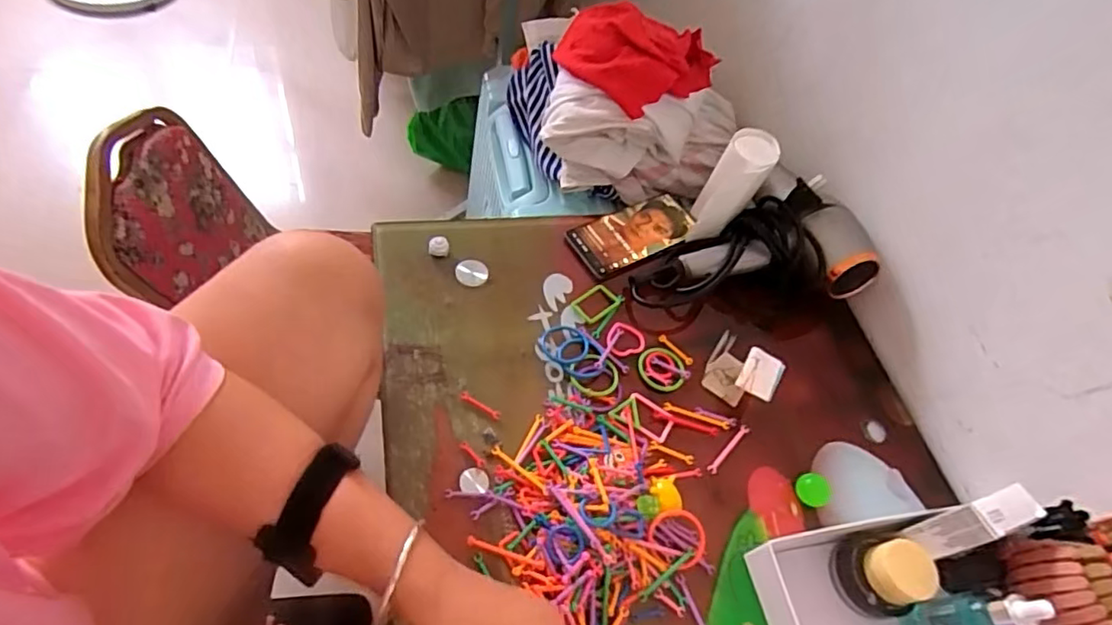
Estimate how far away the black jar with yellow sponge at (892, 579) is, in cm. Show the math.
Edge pixels: (831, 574), (939, 574)
Real span across the view ≈ 8.8 cm
Span in the image = 939 - 831 = 108 px
Focal length ≈ 600 px
Depth = focal length · real span / span in the image = 600 · 8.8 / 108 = 48.9 cm
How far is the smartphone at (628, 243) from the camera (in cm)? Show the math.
Edge pixels: (578, 259), (690, 214)
Real span across the view ≈ 14.2 cm
Span in the image = √((690 - 578)² + (259 - 214)²) = 121 px
Depth = focal length · real span / span in the image = 600 · 14.2 / 121 = 70.4 cm
